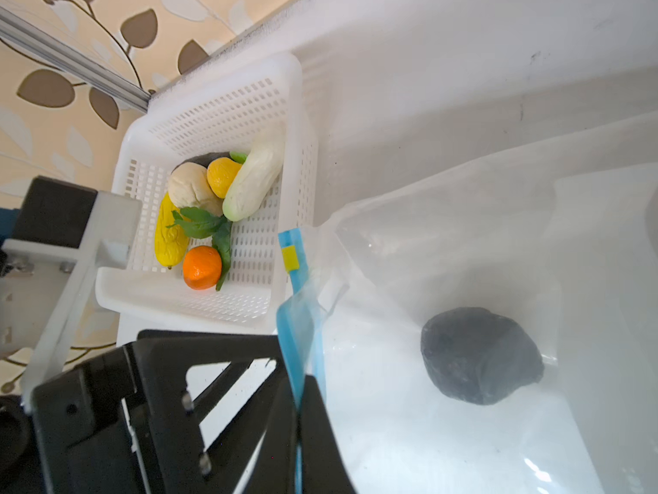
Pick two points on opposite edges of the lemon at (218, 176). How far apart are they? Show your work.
Physical span ≈ 4.7 cm
Opposite edges: (212, 189), (229, 158)
Span in pixels = √((229 − 212)² + (189 − 158)²) = 35 px
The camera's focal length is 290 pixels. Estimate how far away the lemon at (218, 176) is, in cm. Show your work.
Depth = focal length × physical span ÷ span in pixels = 290 × 4.7 ÷ 35 = 38.9 cm
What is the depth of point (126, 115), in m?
0.708
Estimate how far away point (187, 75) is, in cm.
59.6
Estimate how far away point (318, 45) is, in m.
0.409
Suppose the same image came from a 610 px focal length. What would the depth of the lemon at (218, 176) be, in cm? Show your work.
Depth = focal length × physical span ÷ span in pixels = 610 × 4.7 ÷ 35 = 81.9 cm
